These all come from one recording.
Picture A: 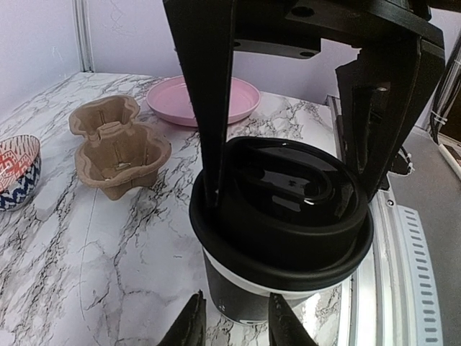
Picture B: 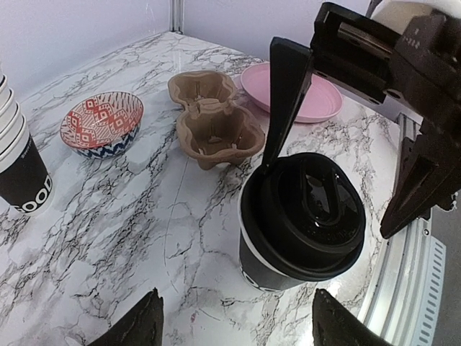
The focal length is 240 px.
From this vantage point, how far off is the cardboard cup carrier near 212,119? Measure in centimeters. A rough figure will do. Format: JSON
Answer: {"estimate_cm": 33}
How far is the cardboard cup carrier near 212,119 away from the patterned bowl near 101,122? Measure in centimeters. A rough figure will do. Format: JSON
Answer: {"estimate_cm": 17}
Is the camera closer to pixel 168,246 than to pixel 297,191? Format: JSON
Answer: {"estimate": false}
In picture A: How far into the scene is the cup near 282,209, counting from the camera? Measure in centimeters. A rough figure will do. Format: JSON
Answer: {"estimate_cm": 10}
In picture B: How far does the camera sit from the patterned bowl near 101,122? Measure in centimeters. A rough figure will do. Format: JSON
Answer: {"estimate_cm": 32}
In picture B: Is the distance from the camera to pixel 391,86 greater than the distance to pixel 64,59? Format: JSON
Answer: {"estimate": false}
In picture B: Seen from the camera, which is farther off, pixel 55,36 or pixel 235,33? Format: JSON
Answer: {"estimate": "pixel 235,33"}
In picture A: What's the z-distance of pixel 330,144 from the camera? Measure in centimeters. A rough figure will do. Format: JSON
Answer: {"estimate_cm": 37}
